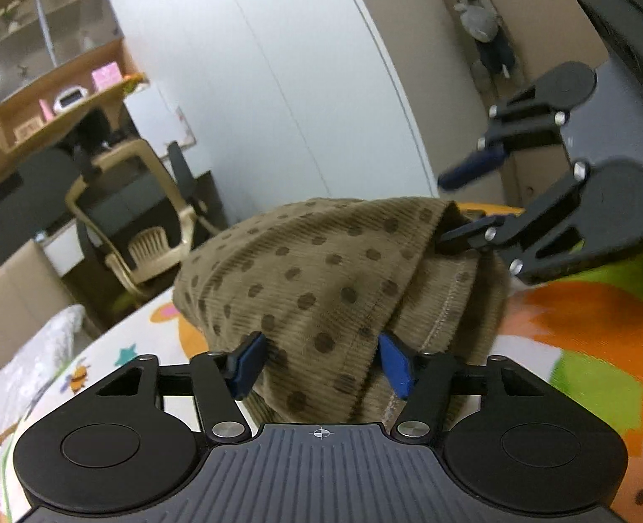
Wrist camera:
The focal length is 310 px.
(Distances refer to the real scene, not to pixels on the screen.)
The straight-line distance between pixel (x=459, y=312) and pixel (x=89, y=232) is 1394 mm.
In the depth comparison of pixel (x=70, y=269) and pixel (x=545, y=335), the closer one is pixel (x=545, y=335).
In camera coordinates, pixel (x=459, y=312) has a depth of 154 mm.
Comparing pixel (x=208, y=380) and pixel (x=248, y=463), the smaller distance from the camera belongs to pixel (x=248, y=463).
